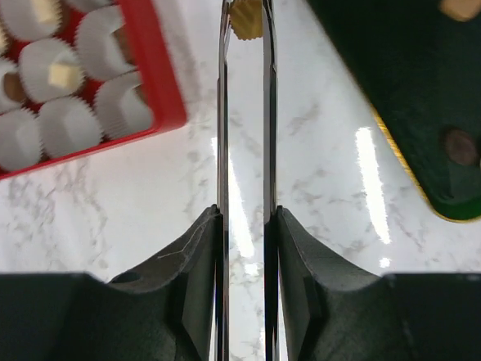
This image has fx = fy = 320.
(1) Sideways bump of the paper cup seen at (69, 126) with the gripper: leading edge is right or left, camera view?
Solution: left
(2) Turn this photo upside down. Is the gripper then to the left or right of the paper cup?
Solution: left
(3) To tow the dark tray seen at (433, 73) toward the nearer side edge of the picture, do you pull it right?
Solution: yes
